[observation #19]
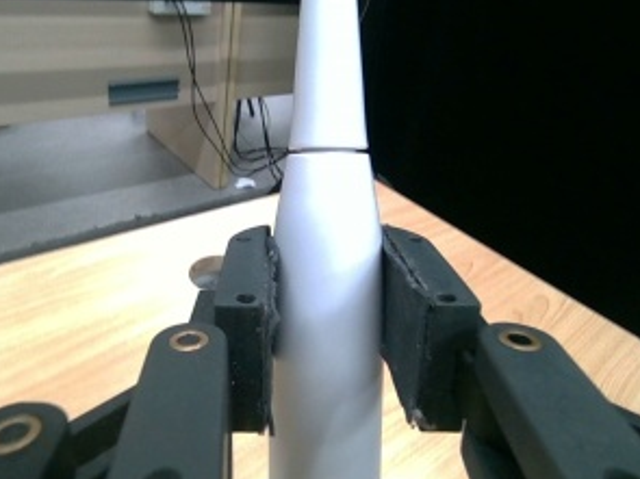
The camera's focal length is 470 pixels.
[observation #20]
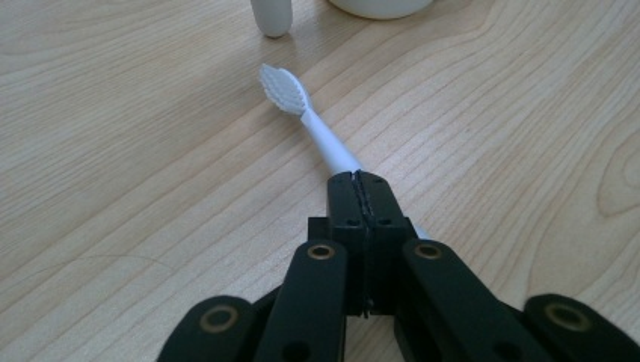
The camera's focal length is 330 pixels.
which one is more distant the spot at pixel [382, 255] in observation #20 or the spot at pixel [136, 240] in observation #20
The spot at pixel [136, 240] in observation #20
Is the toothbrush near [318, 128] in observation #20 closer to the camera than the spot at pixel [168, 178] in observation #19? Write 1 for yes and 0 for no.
1
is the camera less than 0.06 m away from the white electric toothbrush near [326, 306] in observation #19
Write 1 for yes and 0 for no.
0
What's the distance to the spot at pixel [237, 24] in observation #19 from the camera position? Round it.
Approximately 1.41 m
